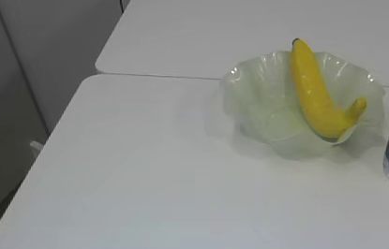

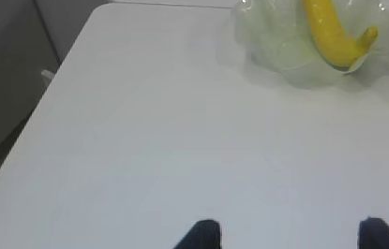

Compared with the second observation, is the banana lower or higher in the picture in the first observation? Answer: lower
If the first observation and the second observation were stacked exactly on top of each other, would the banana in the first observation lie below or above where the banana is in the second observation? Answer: below
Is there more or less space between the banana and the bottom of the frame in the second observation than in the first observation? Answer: more
